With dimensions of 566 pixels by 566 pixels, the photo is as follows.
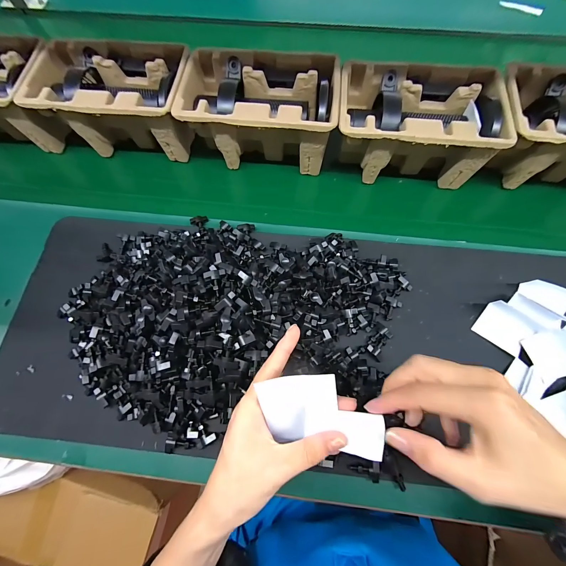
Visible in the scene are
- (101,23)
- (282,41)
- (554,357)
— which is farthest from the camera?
(282,41)

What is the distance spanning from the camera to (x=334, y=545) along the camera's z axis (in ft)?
0.79

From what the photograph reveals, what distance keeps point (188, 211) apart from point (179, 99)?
0.19m

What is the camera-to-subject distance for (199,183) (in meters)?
0.50

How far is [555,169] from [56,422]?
2.629 ft

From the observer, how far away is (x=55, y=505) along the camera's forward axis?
0.62 m

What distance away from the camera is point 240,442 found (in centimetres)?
20.4

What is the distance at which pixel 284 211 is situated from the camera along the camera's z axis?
53.2 centimetres

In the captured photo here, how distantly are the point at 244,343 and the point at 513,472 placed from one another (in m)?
0.22

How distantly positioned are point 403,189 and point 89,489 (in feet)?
2.97

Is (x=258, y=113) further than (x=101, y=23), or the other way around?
(x=101, y=23)

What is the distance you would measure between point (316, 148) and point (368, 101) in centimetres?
12.1

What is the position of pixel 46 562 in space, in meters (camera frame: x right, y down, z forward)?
(-0.521, 0.615, 0.598)

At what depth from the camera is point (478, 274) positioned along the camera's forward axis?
385mm

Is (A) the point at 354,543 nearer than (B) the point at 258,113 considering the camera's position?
Yes

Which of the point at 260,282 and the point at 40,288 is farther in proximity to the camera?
the point at 40,288

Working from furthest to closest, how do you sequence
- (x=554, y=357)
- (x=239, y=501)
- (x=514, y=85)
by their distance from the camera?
(x=514, y=85)
(x=554, y=357)
(x=239, y=501)

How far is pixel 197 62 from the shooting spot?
41.1 cm

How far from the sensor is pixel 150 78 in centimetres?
42.5

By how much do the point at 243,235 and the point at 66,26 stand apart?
828mm

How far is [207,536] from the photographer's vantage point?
19.6cm

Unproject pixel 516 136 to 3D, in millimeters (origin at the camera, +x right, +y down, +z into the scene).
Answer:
(294, -184, 342)

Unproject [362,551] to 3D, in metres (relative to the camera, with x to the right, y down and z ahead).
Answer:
(0.068, 0.229, 0.232)
